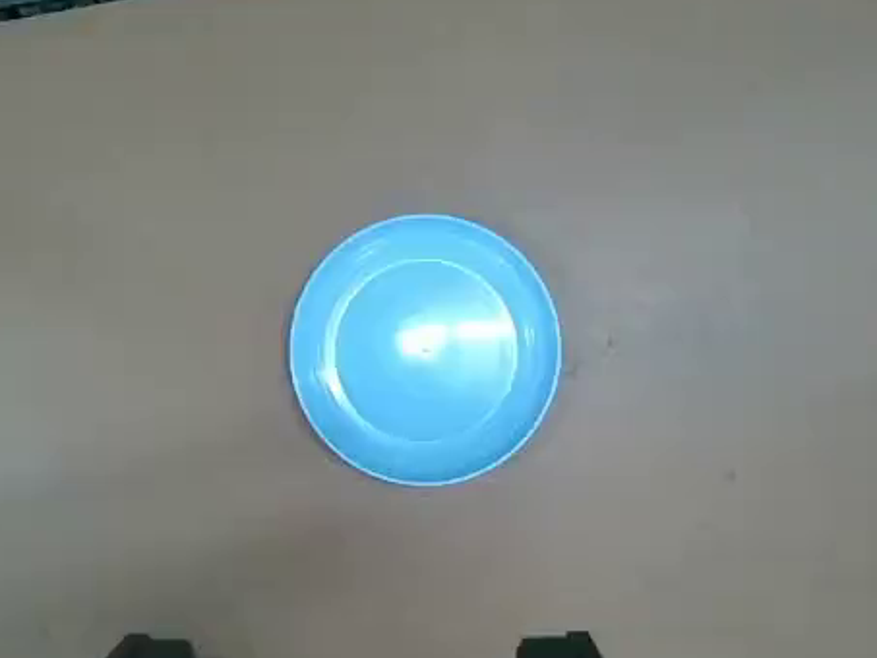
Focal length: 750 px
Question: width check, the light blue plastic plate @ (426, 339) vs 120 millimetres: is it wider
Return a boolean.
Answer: True

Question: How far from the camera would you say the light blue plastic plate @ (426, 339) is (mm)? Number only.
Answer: 564

